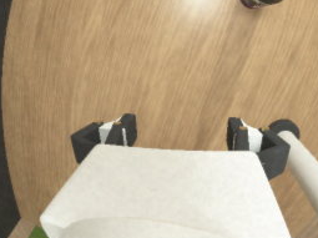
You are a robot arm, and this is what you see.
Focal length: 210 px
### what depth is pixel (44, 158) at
20.5 inches

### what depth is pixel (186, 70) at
15.1 inches

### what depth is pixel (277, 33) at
13.1 inches

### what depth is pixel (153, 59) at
15.0 inches

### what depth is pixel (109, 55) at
15.3 inches

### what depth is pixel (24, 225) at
80.1 inches

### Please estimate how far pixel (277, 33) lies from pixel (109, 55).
12.9 inches

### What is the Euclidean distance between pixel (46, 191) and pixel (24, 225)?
88.4 inches

